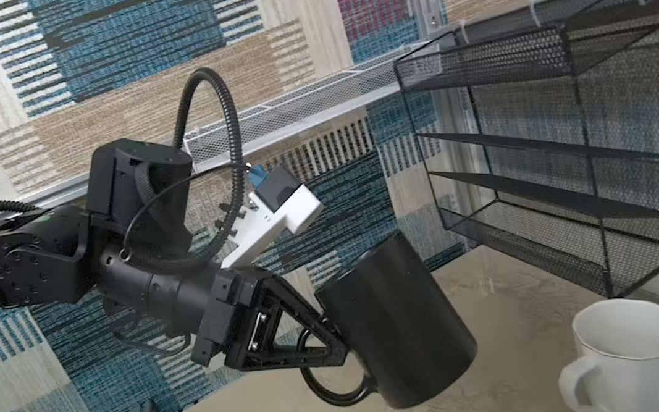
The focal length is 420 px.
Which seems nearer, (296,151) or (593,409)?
(593,409)

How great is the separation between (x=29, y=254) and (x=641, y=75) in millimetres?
632

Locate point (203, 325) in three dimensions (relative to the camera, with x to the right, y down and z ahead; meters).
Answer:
(-0.088, 0.079, 0.280)

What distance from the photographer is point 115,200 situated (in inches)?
12.05

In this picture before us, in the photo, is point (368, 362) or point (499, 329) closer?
point (368, 362)

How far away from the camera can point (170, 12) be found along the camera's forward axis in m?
0.660

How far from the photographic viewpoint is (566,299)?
2.130 feet

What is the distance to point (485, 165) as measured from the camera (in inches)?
32.45

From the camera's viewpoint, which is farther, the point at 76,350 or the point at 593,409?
the point at 76,350

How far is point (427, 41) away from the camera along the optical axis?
794 millimetres

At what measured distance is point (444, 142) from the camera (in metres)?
0.877

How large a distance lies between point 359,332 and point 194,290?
0.127m

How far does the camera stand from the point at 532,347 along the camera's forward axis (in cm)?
58.0

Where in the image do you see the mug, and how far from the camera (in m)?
(404, 319), 0.286 m

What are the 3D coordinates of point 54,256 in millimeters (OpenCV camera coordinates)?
(-201, 35, 287)

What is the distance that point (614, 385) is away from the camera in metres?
0.398

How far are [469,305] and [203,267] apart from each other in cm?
52.3

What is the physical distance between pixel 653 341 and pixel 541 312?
0.218 metres
